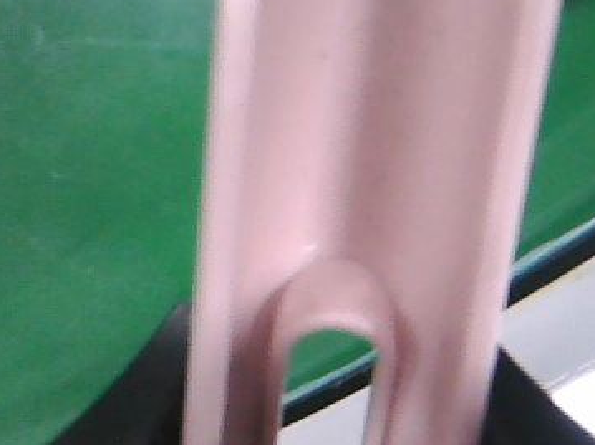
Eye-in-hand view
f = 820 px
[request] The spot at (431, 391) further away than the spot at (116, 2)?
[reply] no
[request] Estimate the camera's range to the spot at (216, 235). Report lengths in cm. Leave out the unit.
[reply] 9.9
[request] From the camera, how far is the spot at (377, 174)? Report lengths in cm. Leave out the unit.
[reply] 10.3
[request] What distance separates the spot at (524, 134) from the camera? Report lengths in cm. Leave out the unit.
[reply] 9.5
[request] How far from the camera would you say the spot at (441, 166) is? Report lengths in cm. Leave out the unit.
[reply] 9.9
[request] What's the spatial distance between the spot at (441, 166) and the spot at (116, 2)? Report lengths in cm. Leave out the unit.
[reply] 11.2
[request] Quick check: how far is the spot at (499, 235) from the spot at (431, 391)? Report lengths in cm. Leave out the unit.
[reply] 1.9
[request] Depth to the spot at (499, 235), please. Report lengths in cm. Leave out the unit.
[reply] 9.4
